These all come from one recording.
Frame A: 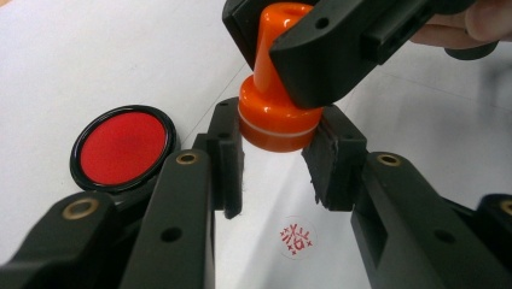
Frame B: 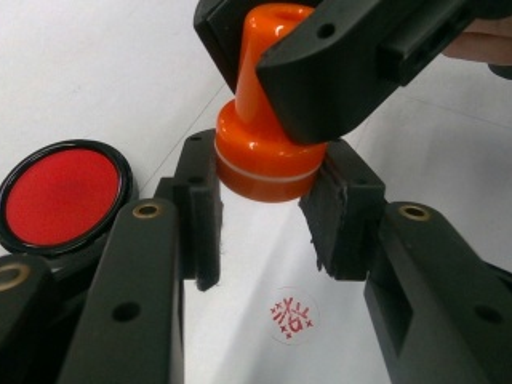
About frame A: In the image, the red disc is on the left.
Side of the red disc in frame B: left.
